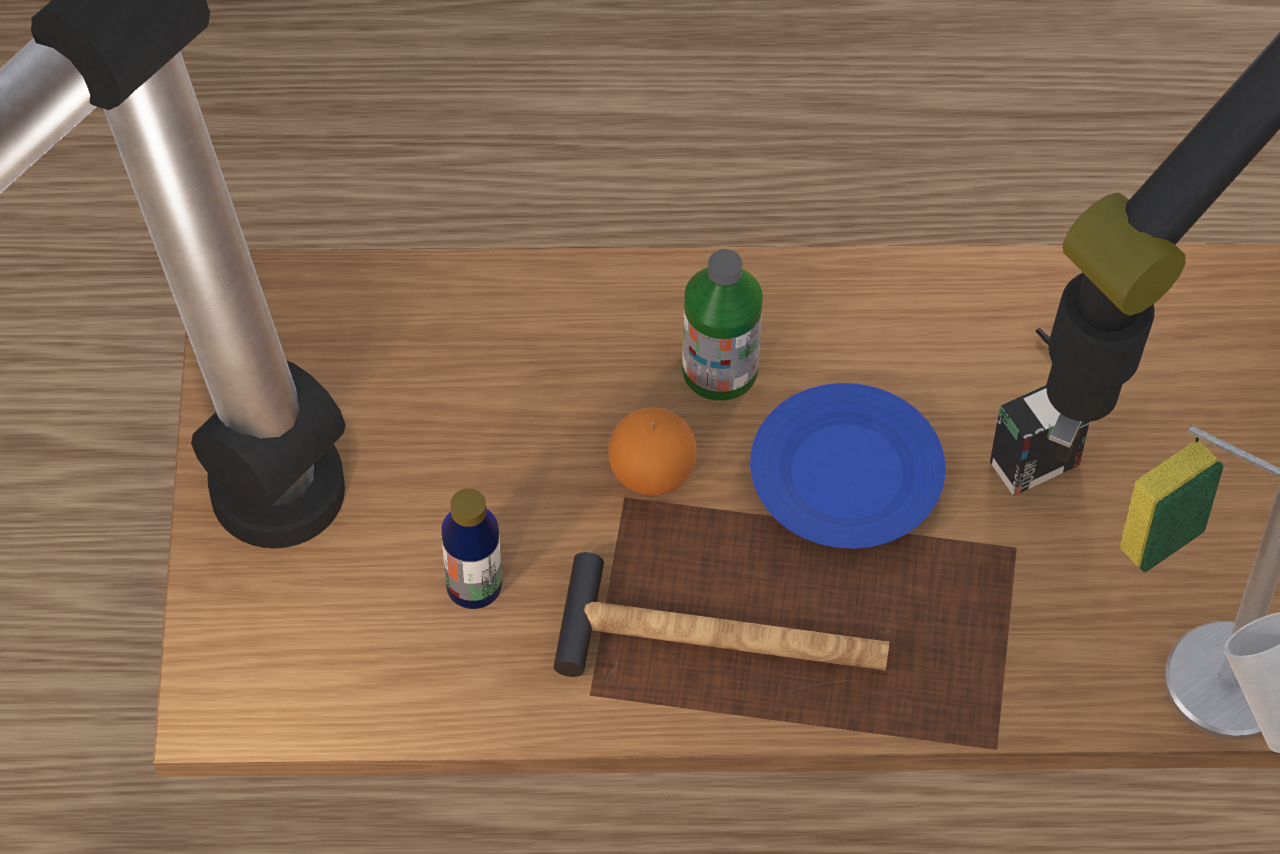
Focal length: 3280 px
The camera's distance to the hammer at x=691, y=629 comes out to 2.82 metres.
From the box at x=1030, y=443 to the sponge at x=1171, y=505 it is 0.33 metres.
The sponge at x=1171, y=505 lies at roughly 2.54 metres from the camera.
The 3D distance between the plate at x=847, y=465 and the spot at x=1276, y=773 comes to 1.02 metres.
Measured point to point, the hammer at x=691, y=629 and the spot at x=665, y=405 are 0.25 metres apart.
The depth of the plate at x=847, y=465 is 2.94 metres.
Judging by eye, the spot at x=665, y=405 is 2.98 metres from the camera.
